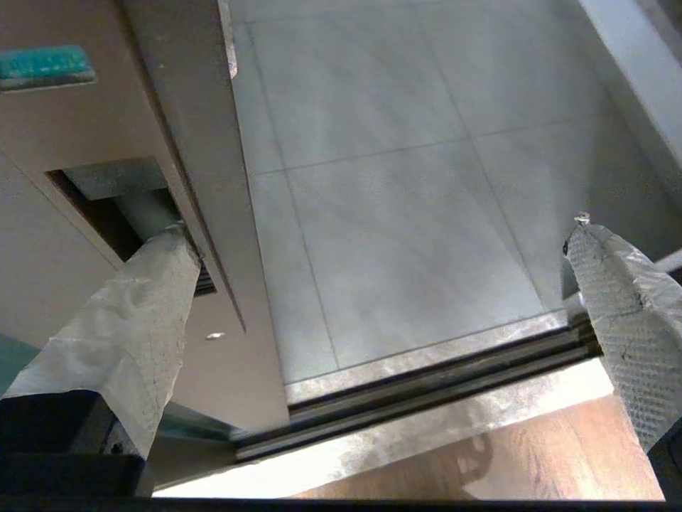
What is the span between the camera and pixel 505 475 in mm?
1065

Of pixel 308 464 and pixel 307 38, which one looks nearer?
pixel 308 464

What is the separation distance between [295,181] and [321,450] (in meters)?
0.72

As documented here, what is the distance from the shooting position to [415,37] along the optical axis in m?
1.58

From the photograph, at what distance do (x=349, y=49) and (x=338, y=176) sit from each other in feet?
1.58

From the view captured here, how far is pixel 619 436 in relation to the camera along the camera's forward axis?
44.39 inches

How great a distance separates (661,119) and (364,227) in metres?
1.04

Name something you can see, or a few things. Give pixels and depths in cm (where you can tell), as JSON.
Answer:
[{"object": "floor track", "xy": [432, 385], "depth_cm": 110.4}, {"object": "recessed handle pocket", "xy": [105, 193]}]

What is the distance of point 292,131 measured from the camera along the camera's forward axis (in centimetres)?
139.0

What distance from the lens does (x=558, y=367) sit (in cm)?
117.4

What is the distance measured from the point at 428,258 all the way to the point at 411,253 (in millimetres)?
49

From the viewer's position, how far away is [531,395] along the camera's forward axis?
1138mm

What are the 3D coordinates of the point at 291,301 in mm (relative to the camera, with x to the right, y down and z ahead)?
(-128, 118, 1198)

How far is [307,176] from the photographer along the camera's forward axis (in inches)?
52.73

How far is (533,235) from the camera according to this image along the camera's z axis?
4.411ft

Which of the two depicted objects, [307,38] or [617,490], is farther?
[307,38]

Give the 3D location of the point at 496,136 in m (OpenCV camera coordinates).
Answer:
(0.495, -0.378, 1.464)

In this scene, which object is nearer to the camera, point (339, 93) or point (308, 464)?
point (308, 464)
